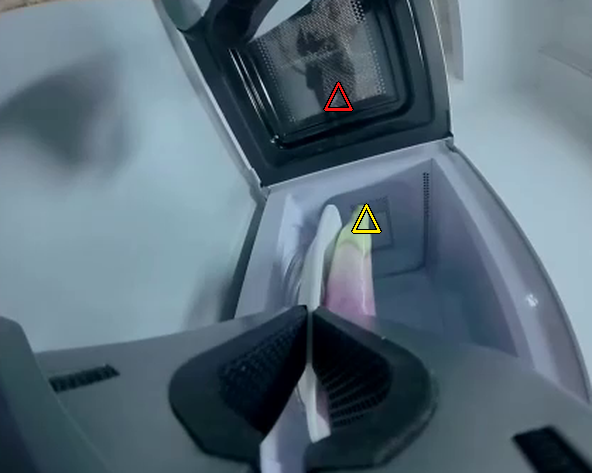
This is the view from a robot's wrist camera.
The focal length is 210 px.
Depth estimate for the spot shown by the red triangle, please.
roughly 19.3 cm
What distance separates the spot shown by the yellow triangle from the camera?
roughly 18.3 cm
